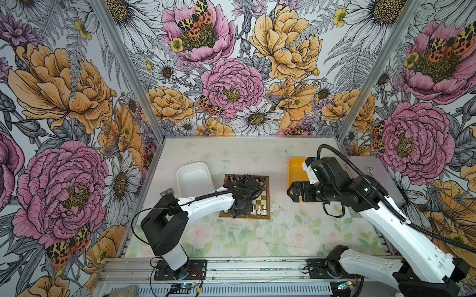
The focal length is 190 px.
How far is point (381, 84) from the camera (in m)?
0.928
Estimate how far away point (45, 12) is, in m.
0.542
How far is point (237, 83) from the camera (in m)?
1.005
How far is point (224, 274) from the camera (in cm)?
74.4
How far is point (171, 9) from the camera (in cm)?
76.7
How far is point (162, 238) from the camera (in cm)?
44.7
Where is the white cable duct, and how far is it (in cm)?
(311, 290), 71.3 cm
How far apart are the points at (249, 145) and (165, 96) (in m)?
0.567
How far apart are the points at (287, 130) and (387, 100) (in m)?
0.546
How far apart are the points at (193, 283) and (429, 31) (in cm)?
128.3
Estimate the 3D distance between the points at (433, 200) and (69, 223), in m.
1.250
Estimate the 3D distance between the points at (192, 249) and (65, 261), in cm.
40.7
